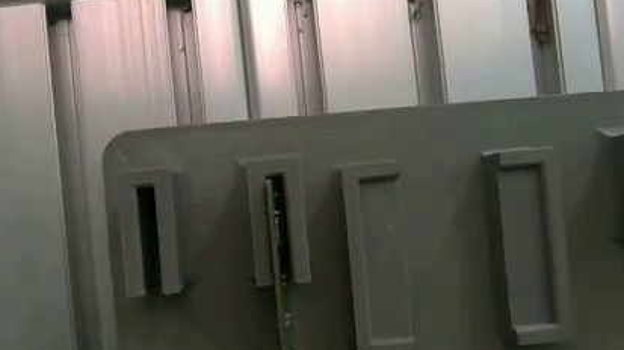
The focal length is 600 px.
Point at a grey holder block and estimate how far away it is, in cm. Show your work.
Pixel: (522, 177)
Edge pixels: (519, 148), (537, 343)
Size in pixels = √((537 - 519)² + (343 - 148)²) = 196 px
Physical size ≈ 5.8 cm
Depth = focal length × physical size / size in pixels = 600 × 5.8 / 196 = 17.8 cm
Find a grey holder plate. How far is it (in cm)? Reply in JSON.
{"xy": [472, 305], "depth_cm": 18.7}
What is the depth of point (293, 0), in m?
0.199
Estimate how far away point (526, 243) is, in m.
0.179
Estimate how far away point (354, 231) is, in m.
0.177
